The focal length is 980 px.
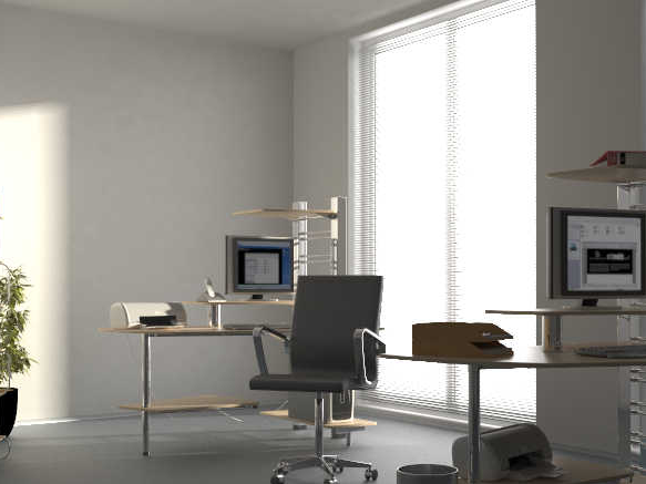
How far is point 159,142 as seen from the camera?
7733 millimetres

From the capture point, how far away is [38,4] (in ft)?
23.5

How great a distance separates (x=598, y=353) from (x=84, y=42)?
5.19 meters

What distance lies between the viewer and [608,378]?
5.56 metres

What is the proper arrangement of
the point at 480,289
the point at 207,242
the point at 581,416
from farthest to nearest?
1. the point at 207,242
2. the point at 480,289
3. the point at 581,416

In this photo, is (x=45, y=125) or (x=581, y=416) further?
(x=45, y=125)

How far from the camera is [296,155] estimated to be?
839 centimetres

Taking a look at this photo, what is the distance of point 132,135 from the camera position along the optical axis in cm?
761

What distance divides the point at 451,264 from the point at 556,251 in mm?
2992

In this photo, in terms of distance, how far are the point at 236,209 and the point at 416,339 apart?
4.65m

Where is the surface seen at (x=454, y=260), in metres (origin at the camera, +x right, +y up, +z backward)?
(0.91, -0.13, -6.78)

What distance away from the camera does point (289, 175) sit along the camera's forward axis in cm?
840

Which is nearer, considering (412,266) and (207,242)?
(412,266)

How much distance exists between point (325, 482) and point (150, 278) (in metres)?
3.34

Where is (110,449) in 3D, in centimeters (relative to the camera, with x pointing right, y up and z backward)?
(-129, -126, -596)

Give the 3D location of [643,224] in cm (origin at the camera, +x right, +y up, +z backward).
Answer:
(136, 8, -412)

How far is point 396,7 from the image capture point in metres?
7.12

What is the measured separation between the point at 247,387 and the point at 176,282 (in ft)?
3.50

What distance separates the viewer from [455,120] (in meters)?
7.00

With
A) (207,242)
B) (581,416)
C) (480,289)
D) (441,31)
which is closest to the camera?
(581,416)

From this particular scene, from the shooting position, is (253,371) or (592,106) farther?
(253,371)

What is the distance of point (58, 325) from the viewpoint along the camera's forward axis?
7226mm

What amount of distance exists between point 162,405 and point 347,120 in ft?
9.81
